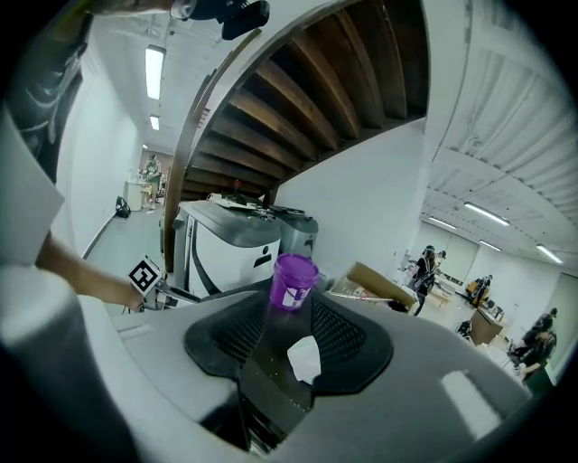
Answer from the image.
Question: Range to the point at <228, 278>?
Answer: Depth: 62.8 cm.

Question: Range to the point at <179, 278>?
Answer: Depth: 78.5 cm.

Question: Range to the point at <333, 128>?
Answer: Depth: 118.1 cm.

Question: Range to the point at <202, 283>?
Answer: Depth: 63.0 cm.

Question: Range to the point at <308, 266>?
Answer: Depth: 52.2 cm.

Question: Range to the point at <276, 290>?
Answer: Depth: 47.4 cm.

